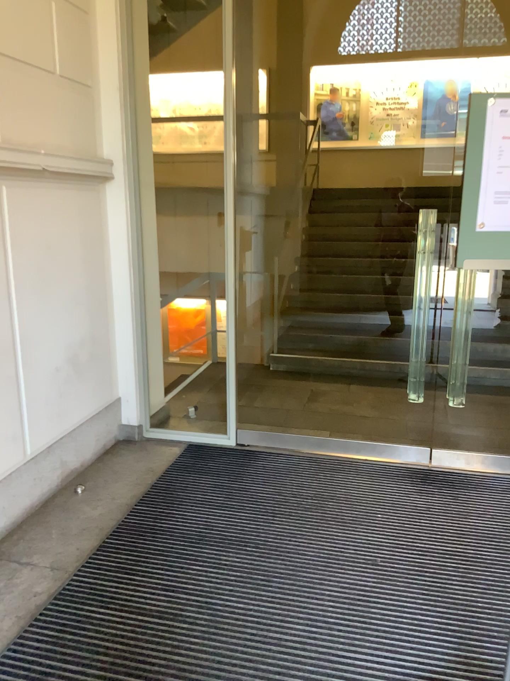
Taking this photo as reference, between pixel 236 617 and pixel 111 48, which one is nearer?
pixel 236 617

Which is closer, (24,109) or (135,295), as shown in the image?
(24,109)

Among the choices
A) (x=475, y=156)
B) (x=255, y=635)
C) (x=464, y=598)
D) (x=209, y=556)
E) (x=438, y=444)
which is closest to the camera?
(x=475, y=156)

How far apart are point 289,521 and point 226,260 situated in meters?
1.56

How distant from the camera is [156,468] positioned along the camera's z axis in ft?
11.3

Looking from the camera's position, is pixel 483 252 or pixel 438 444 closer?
pixel 483 252

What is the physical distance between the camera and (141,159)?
12.1 ft

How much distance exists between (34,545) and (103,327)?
1429 millimetres

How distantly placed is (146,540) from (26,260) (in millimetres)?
1455

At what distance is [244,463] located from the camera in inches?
138

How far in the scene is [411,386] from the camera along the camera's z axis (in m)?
3.43

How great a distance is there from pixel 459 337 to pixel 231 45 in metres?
2.15

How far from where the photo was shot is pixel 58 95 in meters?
2.98

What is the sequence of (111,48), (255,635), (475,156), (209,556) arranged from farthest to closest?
(111,48), (209,556), (255,635), (475,156)

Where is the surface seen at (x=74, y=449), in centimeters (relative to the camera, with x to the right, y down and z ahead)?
(-105, 68, 333)

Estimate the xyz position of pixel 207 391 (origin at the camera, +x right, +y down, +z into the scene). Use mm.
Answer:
(-402, 499, 4906)

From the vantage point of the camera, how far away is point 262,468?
3443mm

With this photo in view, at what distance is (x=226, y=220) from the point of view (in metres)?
3.42

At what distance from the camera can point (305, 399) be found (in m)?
4.70

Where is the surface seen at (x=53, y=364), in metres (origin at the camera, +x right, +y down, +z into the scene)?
(-1.08, 0.17, 3.06)

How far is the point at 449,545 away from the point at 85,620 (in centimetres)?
163

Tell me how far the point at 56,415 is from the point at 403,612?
199 cm

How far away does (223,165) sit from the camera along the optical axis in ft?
11.1
